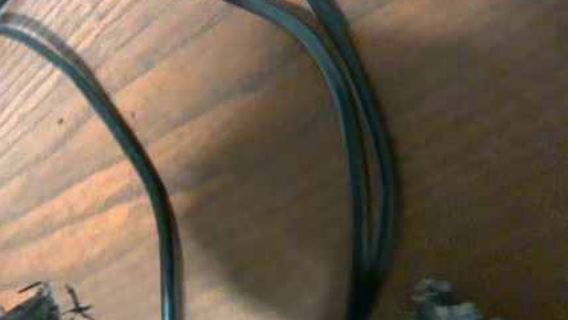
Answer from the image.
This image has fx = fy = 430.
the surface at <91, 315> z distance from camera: 15.2 cm
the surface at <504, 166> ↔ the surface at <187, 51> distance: 9.6 cm
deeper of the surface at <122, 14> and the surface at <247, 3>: the surface at <122, 14>
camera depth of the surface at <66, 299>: 15.9 cm
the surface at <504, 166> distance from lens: 9.5 cm
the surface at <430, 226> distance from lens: 10.1 cm
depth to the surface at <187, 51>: 13.9 cm
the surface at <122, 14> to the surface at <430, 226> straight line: 12.7 cm
